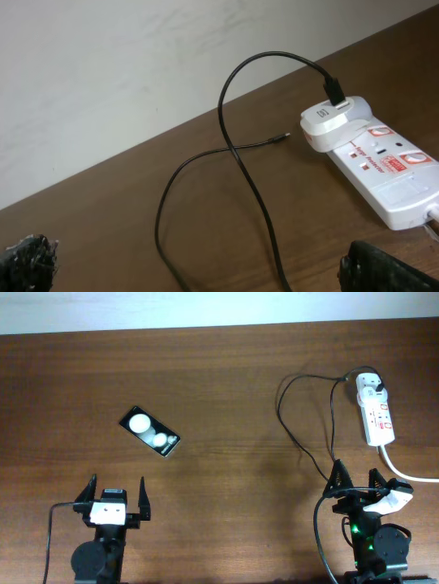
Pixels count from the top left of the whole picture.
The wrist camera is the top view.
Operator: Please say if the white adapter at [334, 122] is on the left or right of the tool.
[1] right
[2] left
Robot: [1]
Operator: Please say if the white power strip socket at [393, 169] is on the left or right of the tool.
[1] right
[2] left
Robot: [1]
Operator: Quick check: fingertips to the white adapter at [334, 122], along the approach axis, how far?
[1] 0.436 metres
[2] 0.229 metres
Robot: [2]
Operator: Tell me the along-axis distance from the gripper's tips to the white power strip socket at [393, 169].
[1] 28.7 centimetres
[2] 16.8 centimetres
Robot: [2]
